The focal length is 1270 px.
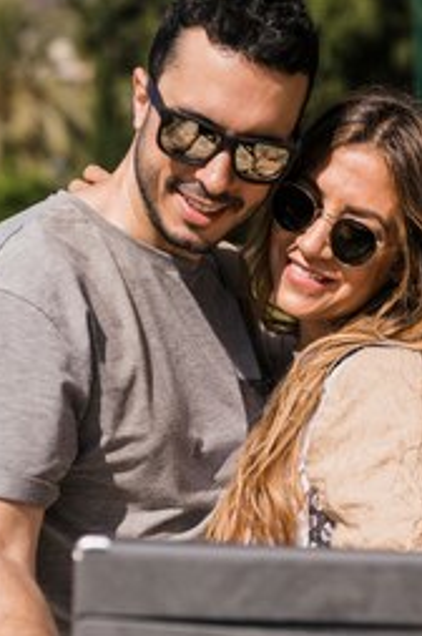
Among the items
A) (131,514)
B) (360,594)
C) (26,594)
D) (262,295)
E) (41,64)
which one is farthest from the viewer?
(41,64)

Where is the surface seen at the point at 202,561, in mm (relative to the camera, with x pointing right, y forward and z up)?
(-7, 1044, -203)

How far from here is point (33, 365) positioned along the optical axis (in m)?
1.46

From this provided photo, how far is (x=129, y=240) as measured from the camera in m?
1.70

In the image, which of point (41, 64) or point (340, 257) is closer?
point (340, 257)

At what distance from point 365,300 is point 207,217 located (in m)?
0.31

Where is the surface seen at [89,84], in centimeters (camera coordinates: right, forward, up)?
(-342, 3662, 655)

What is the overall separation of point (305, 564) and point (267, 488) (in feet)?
1.79

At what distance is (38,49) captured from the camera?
35.4 m

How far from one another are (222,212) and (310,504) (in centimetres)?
42

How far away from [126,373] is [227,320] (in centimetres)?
29

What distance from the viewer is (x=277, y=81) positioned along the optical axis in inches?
66.9

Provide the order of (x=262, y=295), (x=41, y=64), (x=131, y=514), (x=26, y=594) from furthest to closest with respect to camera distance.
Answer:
(x=41, y=64), (x=262, y=295), (x=131, y=514), (x=26, y=594)

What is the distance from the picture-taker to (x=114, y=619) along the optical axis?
3.51 ft

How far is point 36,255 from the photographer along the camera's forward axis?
1.55 meters

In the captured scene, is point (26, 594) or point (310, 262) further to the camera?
point (310, 262)

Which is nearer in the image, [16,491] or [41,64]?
[16,491]

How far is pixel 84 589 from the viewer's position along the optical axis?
1.06 m

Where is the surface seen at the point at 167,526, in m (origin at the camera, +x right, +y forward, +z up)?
(-0.06, 1.67, -0.28)

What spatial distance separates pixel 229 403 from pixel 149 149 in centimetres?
36

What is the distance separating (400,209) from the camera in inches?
71.5

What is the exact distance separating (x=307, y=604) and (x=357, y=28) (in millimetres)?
20855

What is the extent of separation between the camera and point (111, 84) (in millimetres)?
32198
